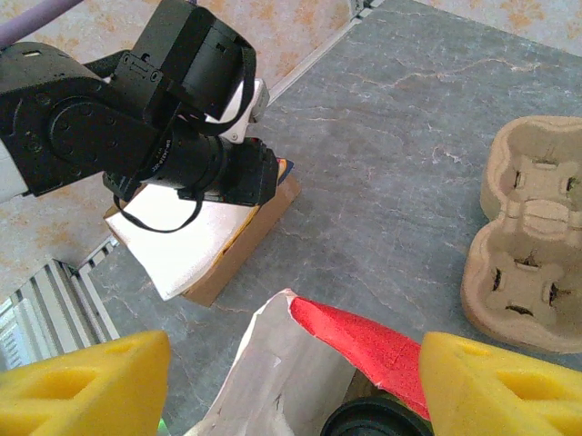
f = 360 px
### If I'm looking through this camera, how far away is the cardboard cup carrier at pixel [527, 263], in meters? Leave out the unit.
0.337

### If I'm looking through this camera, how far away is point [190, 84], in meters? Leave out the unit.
0.238

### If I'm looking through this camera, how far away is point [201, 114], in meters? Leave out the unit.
0.256

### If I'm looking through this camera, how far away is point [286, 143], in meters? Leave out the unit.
0.546

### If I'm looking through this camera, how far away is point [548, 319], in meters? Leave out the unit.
0.313

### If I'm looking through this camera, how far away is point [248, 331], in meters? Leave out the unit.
0.169

